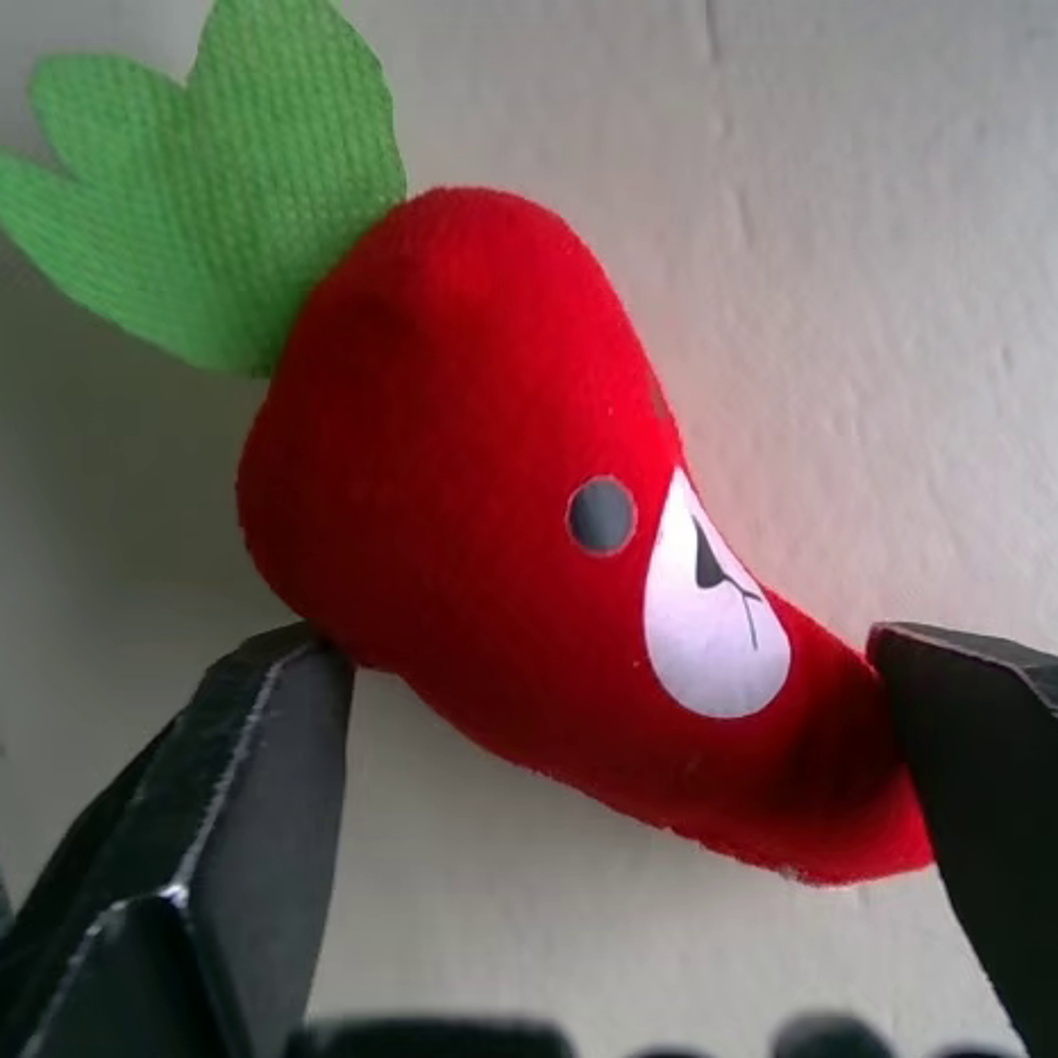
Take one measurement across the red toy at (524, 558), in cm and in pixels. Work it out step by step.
True span ~ 7.5 cm
Opposite edges: (328, 266), (720, 850)
Span in the image = sqrt((720 - 328)**2 + (850 - 266)**2) = 703 px
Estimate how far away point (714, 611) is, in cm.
9.0
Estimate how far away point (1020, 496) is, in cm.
11.7
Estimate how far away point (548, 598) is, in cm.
8.3
